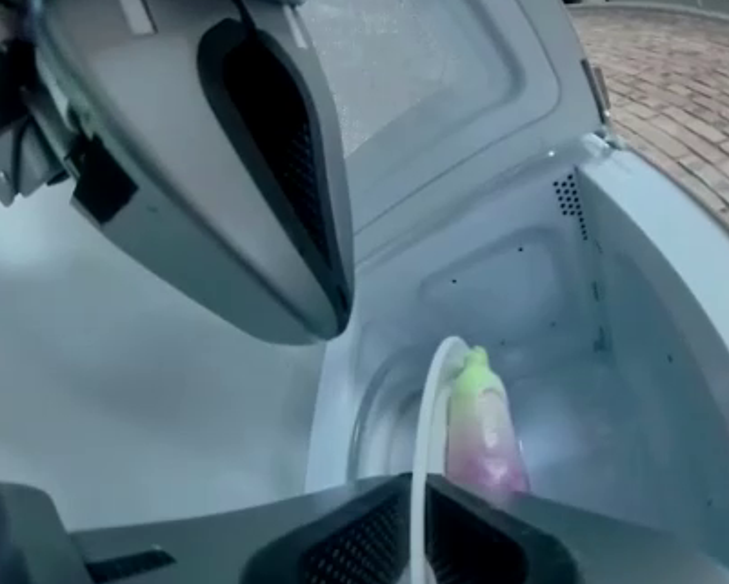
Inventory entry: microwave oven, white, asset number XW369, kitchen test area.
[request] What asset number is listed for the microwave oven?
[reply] The microwave oven's asset number is XW369.
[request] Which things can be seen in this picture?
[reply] Robot grippers, an open microwave-like box, a thin curved white item, a pink and green toy-like vegetable, a brick-patterned surface
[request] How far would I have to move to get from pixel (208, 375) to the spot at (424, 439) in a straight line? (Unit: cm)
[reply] Around 12.7 centimeters.
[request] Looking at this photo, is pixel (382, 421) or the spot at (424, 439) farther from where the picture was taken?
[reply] That's pixel (382, 421).
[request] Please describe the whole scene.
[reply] A gripper at the bottom of the view holds a thin, curved white item at the opening of a white microwave-like box. A pink and pale green object shaped like an eggplant is beside it, and another grey gripper part hangs at the upper left. A brick-patterned surface shows in the upper right corner.
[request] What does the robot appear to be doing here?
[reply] It seems to be putting a thin white item and a toy-like vegetable into an open microwave, or taking them out.
